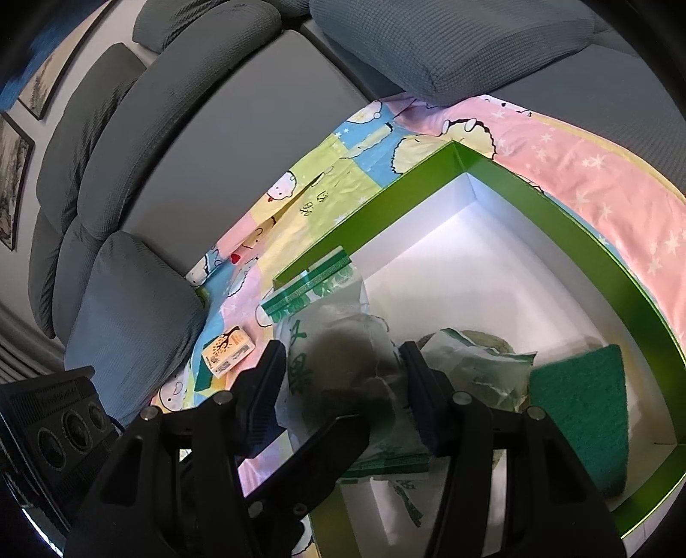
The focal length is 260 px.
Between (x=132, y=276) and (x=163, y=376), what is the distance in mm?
238

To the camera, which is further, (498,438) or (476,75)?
(476,75)

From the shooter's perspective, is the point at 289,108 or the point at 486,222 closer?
the point at 486,222

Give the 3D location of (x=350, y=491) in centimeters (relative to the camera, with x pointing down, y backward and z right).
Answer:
(14.0, -13.4, 0.4)

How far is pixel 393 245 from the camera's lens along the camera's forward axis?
23.8 cm

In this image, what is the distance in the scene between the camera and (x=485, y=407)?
0.07 metres

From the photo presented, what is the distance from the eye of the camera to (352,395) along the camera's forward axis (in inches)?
3.63

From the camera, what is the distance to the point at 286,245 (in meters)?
0.43

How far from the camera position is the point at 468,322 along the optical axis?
0.18 meters

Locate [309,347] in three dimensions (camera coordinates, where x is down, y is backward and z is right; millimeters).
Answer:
(28, -105, -15)

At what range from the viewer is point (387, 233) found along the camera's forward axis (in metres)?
0.23

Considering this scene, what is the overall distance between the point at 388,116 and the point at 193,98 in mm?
416

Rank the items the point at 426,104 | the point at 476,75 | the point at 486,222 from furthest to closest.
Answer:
1. the point at 426,104
2. the point at 476,75
3. the point at 486,222

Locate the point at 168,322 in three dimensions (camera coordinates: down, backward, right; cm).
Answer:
(8.8, -45.8, -37.4)

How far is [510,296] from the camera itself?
0.17 m

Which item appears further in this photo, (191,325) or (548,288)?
(191,325)

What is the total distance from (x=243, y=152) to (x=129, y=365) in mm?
546

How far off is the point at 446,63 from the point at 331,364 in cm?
41.0

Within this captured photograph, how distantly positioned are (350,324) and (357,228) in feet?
0.41

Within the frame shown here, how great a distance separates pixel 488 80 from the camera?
28.3 centimetres

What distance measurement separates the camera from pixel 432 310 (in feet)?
0.66

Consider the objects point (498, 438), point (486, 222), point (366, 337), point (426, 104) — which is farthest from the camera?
point (426, 104)

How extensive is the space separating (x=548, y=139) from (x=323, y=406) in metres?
0.34
